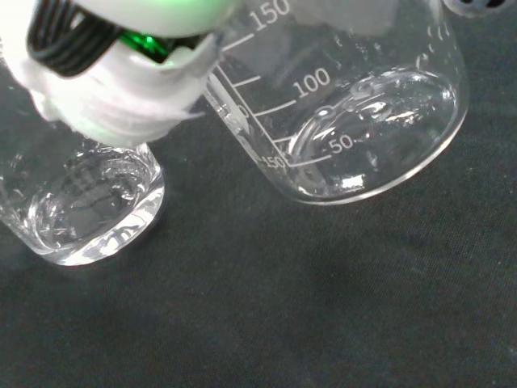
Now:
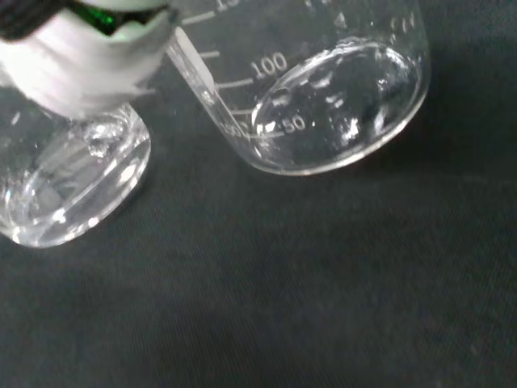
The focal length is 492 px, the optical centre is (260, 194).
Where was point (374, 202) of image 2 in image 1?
[350, 272]
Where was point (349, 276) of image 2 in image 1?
[329, 328]
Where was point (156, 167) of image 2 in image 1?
[169, 209]
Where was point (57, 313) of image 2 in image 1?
[86, 328]
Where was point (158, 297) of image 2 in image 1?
[177, 325]
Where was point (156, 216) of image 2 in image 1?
[171, 254]
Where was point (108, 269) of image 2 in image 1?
[131, 295]
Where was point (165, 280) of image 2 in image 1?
[182, 312]
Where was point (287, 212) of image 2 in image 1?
[282, 268]
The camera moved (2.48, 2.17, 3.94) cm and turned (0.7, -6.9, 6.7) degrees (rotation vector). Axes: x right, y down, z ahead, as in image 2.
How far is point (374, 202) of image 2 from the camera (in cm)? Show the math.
Match in image 1: (350, 272)
Lens distortion: small
Corrected for the turn = (350, 272) rotated by (-0.7, 6.9, -6.7) degrees = (422, 266)
Parallax in y = 266 - 202 = 64 px
Pixels from centre = 266 - 194 = 72 px
Depth = (focal length × move down - pixels from centre × move ahead) / parallax = (492 × 2.17 - 72 × 3.94) / 64 = (1067.64 - 283.68) / 64 = 783.96 / 64 = 12.2 cm
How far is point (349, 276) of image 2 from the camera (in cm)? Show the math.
Match in image 1: (329, 328)
Lens distortion: small
Corrected for the turn = (329, 328) rotated by (-0.7, 6.9, -6.7) degrees = (407, 325)
Parallax in x = 407 - 349 = 58 px
Pixels from centre = 407 - 260 = 147 px
Depth = (focal length × move right - pixels from centre × move ahead) / parallax = (492 × 2.48 - 147 × 3.94) / 58 = (1220.16 - 579.18) / 58 = 640.98 / 58 = 11.1 cm
